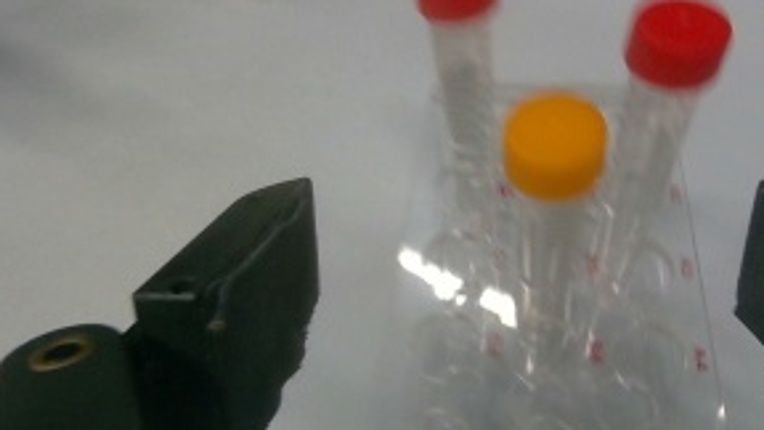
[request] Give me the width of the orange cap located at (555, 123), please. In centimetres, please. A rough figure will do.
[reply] Approx. 2 centimetres.
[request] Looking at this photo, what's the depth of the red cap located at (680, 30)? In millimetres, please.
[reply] Approx. 119 millimetres.
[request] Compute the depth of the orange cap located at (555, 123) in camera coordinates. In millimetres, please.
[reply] Approx. 113 millimetres.
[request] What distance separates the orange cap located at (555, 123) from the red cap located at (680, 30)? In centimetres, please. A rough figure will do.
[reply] Approx. 3 centimetres.
